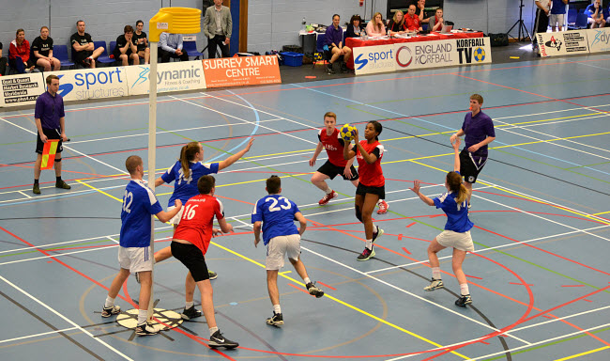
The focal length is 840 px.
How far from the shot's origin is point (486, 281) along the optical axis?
12977 millimetres

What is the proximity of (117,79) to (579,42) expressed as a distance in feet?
68.0

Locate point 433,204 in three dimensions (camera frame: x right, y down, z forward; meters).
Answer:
(1.84, 0.34, 11.98)

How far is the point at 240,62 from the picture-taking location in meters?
27.8

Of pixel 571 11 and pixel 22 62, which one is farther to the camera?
pixel 571 11

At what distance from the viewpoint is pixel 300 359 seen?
10289 mm

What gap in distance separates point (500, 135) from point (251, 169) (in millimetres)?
7397

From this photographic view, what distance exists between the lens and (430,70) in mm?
31750

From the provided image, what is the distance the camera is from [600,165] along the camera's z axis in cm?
1970

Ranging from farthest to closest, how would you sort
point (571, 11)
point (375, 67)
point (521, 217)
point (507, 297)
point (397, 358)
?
point (571, 11) > point (375, 67) > point (521, 217) > point (507, 297) > point (397, 358)

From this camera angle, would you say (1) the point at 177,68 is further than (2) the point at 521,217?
Yes

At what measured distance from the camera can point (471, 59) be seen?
3322cm

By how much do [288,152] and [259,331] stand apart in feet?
30.6

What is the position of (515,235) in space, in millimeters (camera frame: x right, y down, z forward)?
(3811, 993, 15109)

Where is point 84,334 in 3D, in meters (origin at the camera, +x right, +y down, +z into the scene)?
(-2.82, 1.97, 10.71)

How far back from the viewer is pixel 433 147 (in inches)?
822

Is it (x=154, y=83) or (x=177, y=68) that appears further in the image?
(x=177, y=68)

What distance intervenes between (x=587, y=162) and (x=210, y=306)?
41.5 feet

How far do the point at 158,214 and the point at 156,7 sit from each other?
2119 cm

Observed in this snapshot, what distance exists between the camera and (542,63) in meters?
33.8

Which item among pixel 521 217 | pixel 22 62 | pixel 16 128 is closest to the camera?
pixel 521 217

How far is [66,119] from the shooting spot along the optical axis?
885 inches

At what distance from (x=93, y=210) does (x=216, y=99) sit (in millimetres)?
10527
